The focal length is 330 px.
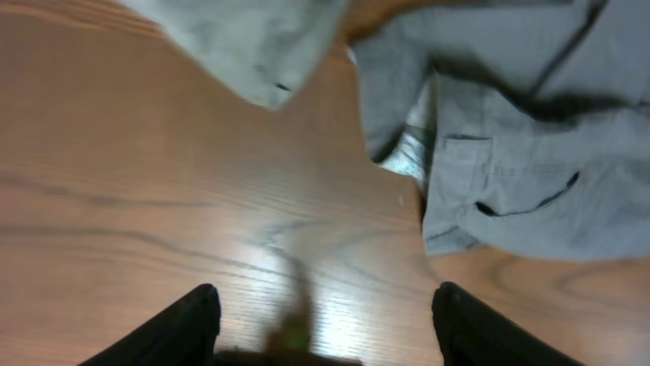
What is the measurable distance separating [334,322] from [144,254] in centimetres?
25.4

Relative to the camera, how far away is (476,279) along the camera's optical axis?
1.405 feet

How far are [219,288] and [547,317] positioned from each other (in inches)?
17.17

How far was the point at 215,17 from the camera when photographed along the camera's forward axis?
335 millimetres

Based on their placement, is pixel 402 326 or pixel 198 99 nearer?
pixel 198 99

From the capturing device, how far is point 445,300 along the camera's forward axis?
0.288ft

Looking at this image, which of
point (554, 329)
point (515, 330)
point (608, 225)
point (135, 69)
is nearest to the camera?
point (515, 330)

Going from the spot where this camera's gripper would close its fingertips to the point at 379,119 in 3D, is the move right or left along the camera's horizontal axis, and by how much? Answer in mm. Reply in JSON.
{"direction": "right", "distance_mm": 63}

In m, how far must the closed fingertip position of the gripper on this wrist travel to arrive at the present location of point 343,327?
0.369

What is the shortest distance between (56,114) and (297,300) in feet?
1.181

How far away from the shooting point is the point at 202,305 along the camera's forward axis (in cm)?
8.2

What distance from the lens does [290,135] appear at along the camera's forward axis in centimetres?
39.1

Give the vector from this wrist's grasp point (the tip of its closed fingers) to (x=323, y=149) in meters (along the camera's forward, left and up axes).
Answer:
(0.300, 0.004, 0.074)

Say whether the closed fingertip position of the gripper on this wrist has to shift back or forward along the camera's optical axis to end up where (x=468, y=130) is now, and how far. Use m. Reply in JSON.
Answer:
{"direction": "forward", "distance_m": 0.246}

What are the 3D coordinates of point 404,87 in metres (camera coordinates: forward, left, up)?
(0.388, -0.091, 0.113)

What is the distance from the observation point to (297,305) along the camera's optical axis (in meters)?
0.423

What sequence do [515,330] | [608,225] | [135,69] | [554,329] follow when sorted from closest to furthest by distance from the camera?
[515,330] → [135,69] → [608,225] → [554,329]

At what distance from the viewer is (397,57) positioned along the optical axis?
0.383m

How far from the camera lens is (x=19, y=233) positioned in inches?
15.51

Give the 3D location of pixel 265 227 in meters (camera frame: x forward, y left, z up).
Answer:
(0.406, 0.076, -0.053)

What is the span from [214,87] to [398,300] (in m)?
0.347

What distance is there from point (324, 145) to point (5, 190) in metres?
0.380

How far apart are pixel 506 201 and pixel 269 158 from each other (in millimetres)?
284

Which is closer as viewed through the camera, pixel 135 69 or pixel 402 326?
pixel 135 69

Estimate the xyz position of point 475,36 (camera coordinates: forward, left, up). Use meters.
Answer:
(0.383, -0.173, 0.172)

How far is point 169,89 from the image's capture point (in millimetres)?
378

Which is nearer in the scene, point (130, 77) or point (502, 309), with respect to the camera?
point (130, 77)
